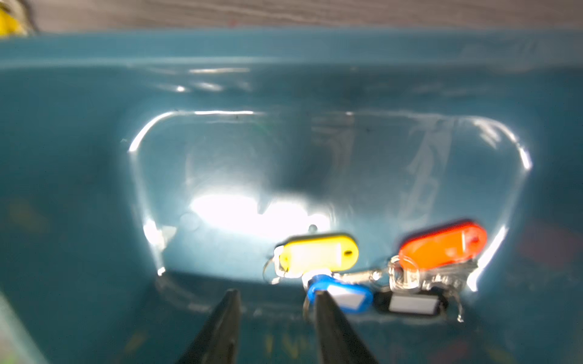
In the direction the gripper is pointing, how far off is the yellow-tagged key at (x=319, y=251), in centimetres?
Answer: 3.7 cm
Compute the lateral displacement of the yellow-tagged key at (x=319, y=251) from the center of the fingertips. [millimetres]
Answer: right by 22 mm
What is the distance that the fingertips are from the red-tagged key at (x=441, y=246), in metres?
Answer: 0.101 m
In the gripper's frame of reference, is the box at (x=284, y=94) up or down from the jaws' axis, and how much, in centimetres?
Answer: up by 7.9 cm
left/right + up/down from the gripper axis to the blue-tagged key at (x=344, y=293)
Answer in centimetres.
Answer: right by 4.1 cm, then down by 3.8 cm
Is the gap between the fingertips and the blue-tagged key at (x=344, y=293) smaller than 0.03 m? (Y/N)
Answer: N
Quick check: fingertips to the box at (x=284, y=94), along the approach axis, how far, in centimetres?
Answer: 4.6 cm
